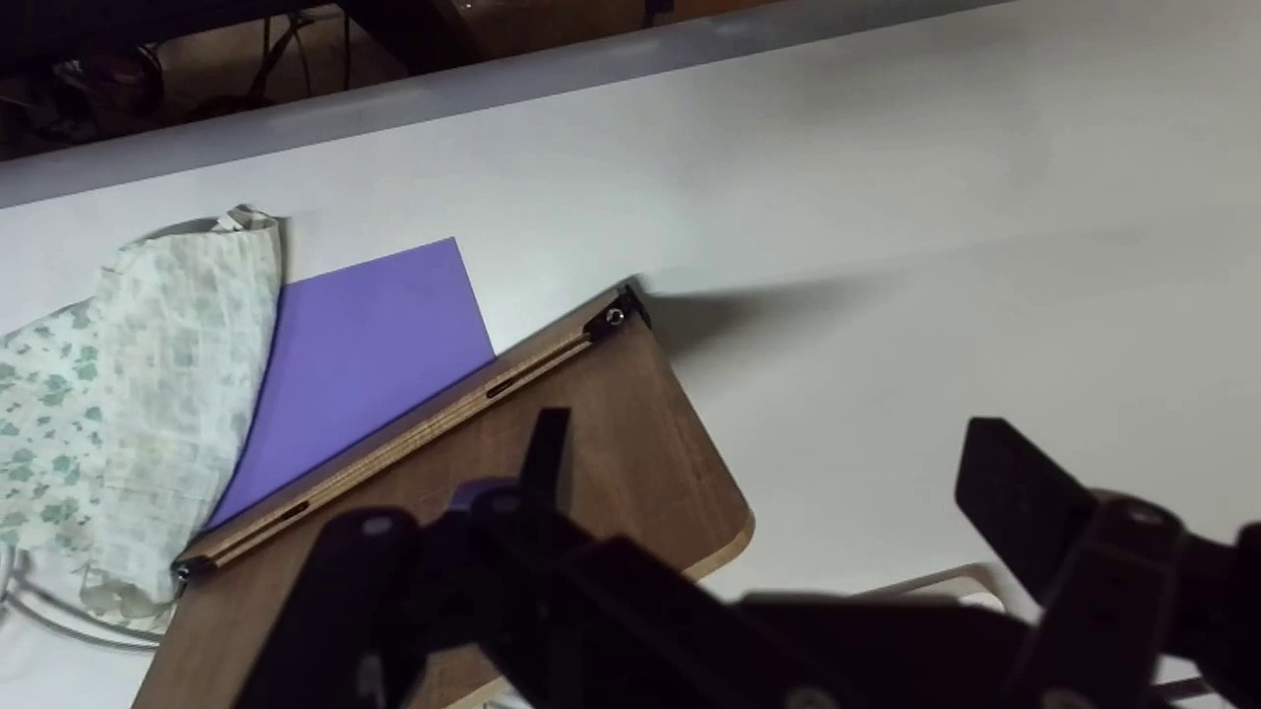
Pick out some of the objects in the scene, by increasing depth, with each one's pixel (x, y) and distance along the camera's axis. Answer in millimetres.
- brown wooden board: [646, 469]; 381 mm
- white floral cloth: [126, 410]; 535 mm
- purple sheet: [357, 348]; 551 mm

